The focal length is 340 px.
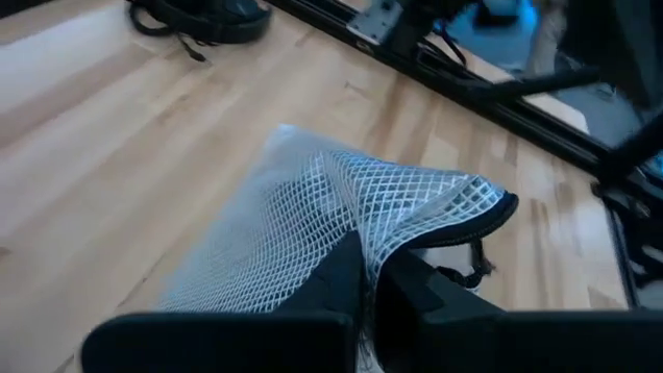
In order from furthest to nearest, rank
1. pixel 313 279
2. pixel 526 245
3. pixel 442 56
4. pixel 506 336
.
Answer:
pixel 442 56 → pixel 526 245 → pixel 313 279 → pixel 506 336

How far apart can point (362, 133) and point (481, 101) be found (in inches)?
8.73

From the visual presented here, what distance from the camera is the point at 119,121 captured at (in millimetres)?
311

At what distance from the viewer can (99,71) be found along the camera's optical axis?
13.30 inches

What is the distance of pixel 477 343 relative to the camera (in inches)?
1.56

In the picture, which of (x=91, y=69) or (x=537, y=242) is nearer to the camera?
(x=91, y=69)

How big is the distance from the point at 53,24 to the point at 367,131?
355 millimetres

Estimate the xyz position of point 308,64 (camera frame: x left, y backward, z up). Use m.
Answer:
(0.031, -0.453, 0.164)

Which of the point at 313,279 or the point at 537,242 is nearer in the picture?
the point at 313,279

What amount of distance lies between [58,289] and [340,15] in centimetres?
49.8

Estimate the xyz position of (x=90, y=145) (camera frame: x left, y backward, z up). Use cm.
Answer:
(20.6, -28.8, 3.5)

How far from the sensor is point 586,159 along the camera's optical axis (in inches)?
19.69

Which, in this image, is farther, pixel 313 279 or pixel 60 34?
pixel 60 34

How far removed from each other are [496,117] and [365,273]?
0.50m

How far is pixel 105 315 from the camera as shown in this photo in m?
0.22

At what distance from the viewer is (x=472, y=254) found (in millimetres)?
346

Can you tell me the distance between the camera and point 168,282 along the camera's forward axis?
24.4 centimetres

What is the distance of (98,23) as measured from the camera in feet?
1.24

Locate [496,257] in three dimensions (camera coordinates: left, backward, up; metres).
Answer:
(-0.176, -0.355, -0.076)

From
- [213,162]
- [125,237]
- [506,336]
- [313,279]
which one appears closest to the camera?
[506,336]

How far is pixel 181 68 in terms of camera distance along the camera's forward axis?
37.6 centimetres

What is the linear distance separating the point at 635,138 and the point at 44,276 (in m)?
0.67

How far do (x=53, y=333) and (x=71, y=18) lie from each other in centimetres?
33.7
